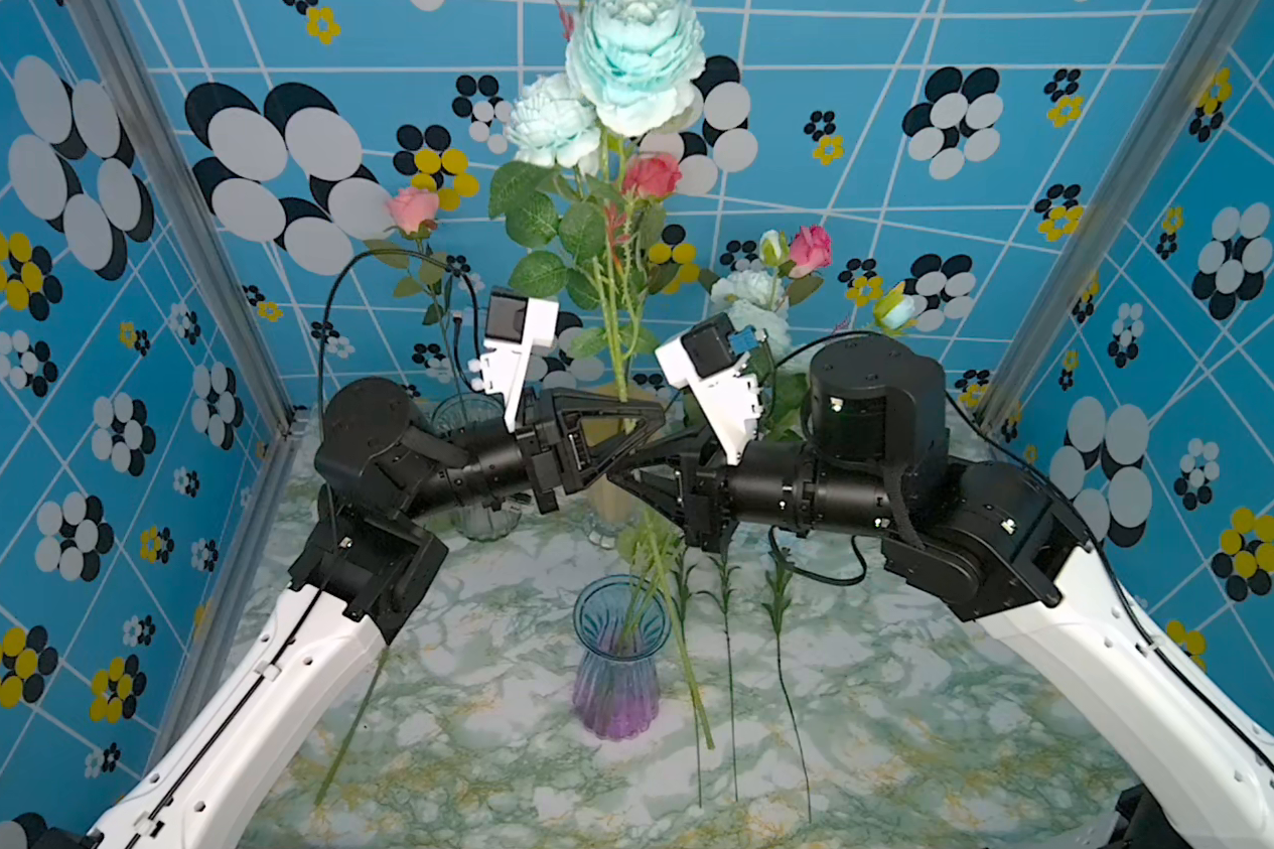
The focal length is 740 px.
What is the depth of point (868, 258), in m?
1.049
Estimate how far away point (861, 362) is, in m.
0.423
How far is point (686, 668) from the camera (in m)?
0.954
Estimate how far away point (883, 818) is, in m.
0.832
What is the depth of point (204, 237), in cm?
98.9
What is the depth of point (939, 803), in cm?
84.2
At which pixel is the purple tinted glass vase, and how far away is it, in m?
(617, 694), 0.910 m
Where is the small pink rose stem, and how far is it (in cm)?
(811, 248), 78.8 cm
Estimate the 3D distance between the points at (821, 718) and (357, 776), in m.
0.560
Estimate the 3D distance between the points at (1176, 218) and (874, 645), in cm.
62.7
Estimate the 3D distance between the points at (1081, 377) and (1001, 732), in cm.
51.5
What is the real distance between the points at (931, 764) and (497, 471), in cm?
67.9
